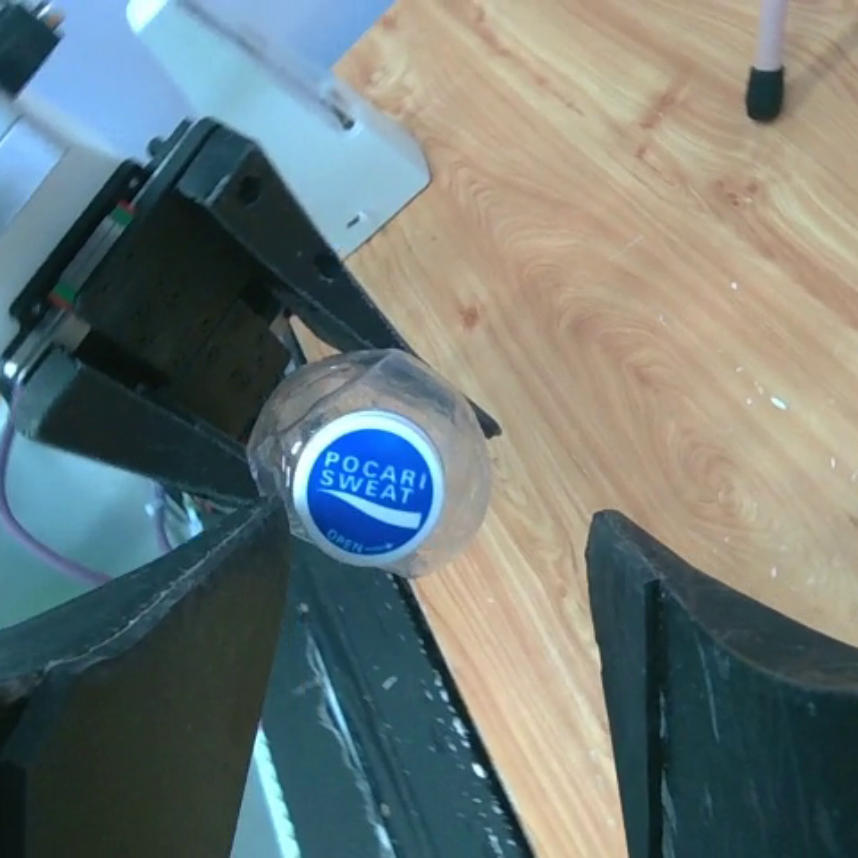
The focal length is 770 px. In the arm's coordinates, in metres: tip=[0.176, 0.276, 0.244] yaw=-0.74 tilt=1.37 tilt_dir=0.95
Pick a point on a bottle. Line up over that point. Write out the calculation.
Bottle: pixel (365, 445)
Where the gripper would land: (734, 673)
Gap right in the picture ≈ -0.006 m
Gap up in the picture ≈ 0.011 m
Picture right, in the arm's axes = (cos(yaw), sin(yaw)) = (cos(-0.74), sin(-0.74)) = (0.738, -0.674)
Picture up, in the arm's axes = (-sin(yaw), cos(yaw)) = (0.674, 0.738)
Move = gap right × picture right + gap up × picture up = -0.006 × (0.738, -0.674) + 0.011 × (0.674, 0.738) = (0.003, 0.012) m
Goal = tip + move = (0.176, 0.276) + (0.003, 0.012) = (0.179, 0.288) m
Distance to move = √(0.003² + 0.012²) = 0.012 m
Lined up before moving (within 0.02 m)? 0.012 < 0.02, so yes
